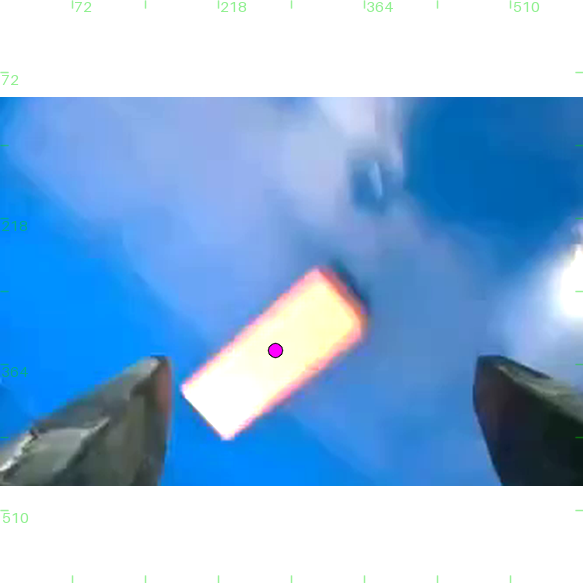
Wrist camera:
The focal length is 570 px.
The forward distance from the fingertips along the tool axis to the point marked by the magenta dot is 8 cm.
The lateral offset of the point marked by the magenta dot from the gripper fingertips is 1 cm to the left.
